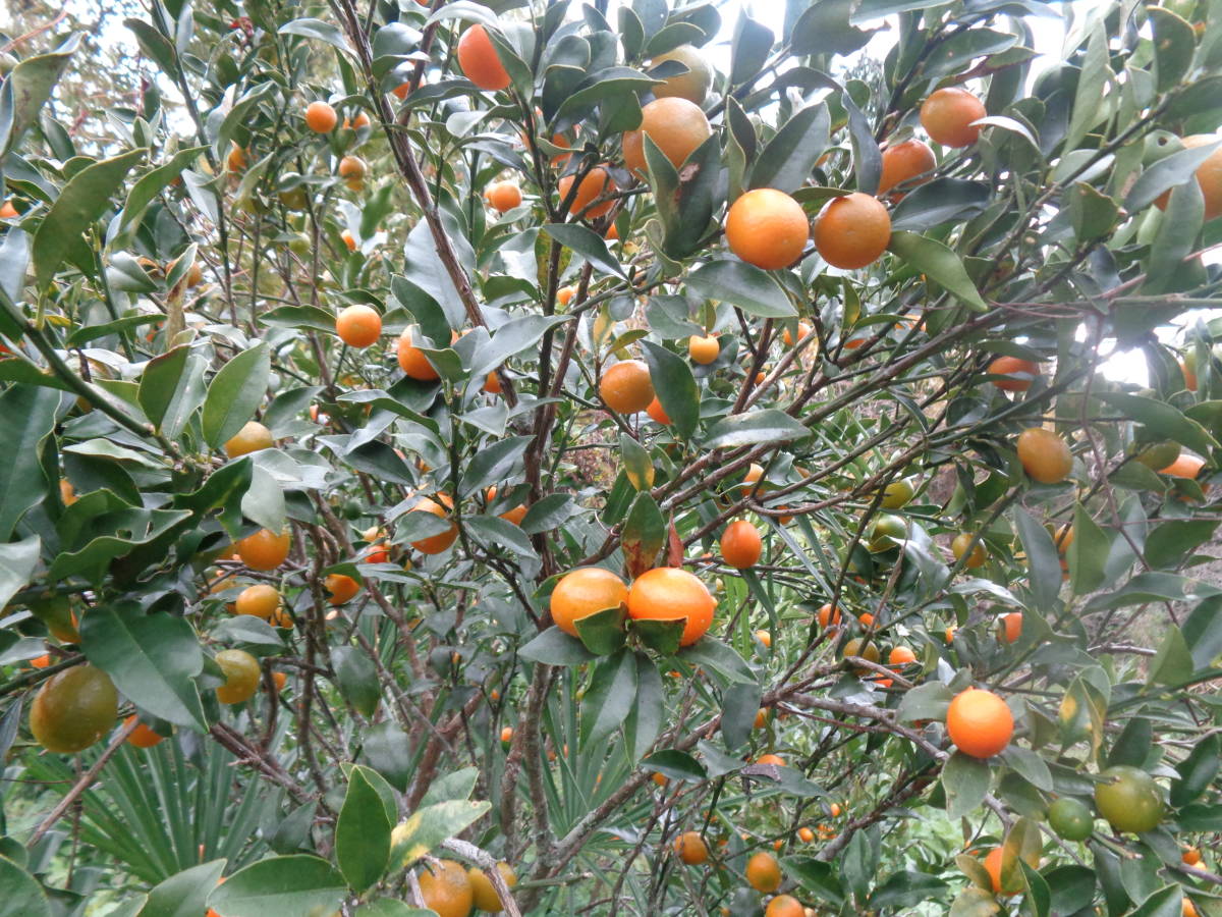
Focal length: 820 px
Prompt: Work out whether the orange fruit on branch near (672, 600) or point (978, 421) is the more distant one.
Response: Point (978, 421)

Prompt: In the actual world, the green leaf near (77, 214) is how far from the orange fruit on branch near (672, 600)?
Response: 234 millimetres

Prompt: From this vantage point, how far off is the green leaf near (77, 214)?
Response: 261 millimetres

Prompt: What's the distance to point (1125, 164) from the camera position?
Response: 300 millimetres

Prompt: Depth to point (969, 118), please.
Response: 336 millimetres

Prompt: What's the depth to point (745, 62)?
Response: 336 millimetres

